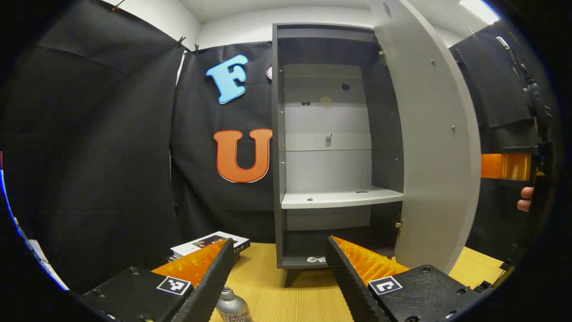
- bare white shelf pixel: (342, 198)
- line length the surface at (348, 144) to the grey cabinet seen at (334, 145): 2.2 in
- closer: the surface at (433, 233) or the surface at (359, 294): the surface at (359, 294)
